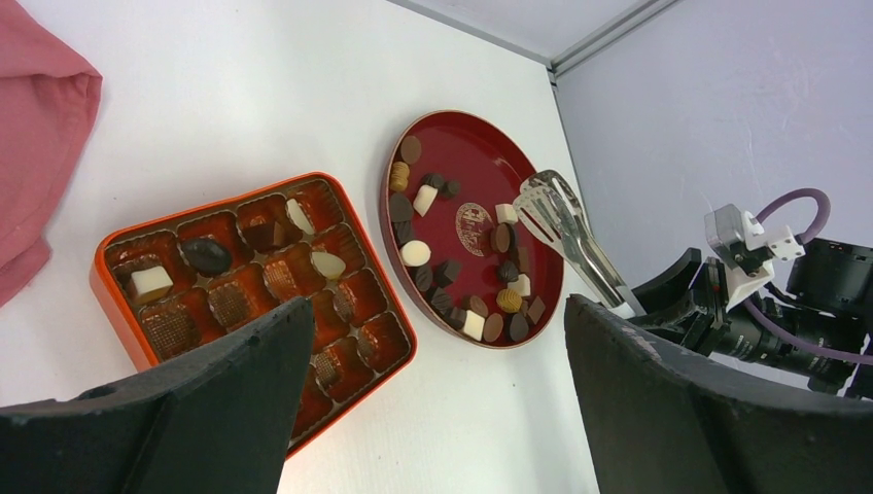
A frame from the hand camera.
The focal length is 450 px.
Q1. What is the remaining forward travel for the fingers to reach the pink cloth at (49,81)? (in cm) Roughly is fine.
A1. 19 cm

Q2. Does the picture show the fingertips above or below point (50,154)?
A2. below

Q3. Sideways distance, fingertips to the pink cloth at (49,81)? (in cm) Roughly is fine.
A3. 25 cm to the left

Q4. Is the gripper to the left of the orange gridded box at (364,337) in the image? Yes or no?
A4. no

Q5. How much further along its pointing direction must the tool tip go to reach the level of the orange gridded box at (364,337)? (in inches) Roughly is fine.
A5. 4 in

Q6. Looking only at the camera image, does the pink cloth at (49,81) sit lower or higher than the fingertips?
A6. higher

